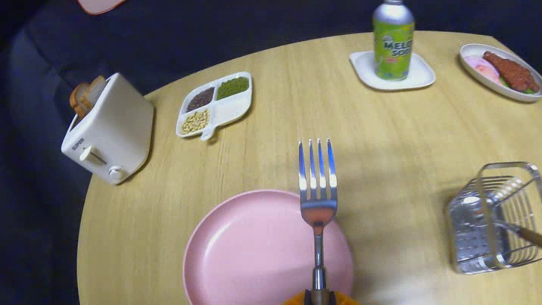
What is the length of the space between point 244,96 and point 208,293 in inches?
14.75

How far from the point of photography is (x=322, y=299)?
111 mm

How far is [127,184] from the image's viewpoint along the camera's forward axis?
0.462 meters

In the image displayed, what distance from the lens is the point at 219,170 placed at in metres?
0.381

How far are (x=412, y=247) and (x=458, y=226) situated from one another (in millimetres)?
59

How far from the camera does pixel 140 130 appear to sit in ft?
1.542

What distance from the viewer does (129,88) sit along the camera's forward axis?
488 millimetres

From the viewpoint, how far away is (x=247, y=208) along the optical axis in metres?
0.310

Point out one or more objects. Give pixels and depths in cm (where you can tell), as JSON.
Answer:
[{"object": "pink plate", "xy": [243, 261], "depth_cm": 27.2}, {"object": "green soda bottle", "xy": [393, 38], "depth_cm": 30.2}, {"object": "wire cutlery holder", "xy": [496, 219]}, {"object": "steel fork", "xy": [317, 185]}, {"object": "white toaster", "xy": [109, 129]}]

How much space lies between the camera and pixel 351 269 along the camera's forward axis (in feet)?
0.685

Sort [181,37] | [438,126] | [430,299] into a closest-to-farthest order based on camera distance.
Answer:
[430,299] → [438,126] → [181,37]

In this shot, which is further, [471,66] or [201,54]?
[201,54]

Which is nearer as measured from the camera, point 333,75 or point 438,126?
point 438,126

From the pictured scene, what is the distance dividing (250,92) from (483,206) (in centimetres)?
41.7

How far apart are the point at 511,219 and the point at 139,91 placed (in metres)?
1.055

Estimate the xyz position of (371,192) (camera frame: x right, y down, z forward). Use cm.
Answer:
(11.9, 5.3, 27.5)

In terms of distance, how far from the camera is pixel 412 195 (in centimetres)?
25.3

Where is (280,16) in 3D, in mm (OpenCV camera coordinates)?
(1, -408, 552)
